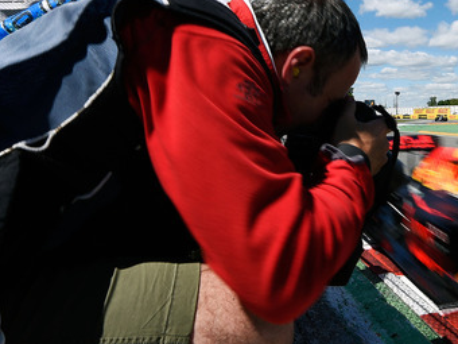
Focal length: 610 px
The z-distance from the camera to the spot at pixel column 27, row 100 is 793 mm.
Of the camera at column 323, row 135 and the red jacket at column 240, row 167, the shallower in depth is the red jacket.
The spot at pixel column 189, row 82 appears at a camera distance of 781 mm.
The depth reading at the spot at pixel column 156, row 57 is 807 mm.
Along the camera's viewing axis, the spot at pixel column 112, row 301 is 843 mm out.
